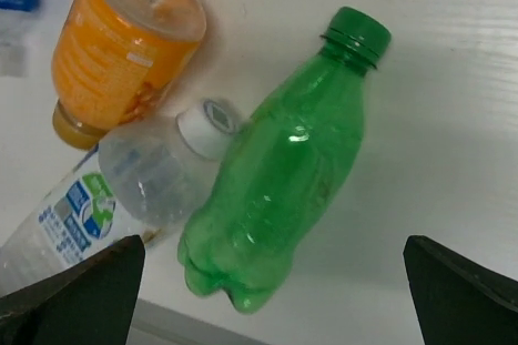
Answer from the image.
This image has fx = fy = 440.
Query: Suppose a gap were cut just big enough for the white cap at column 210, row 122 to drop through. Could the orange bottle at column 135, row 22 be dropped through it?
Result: no
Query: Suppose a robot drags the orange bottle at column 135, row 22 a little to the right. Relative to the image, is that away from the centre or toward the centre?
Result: toward the centre
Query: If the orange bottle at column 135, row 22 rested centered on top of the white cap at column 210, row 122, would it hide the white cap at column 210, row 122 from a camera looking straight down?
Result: yes
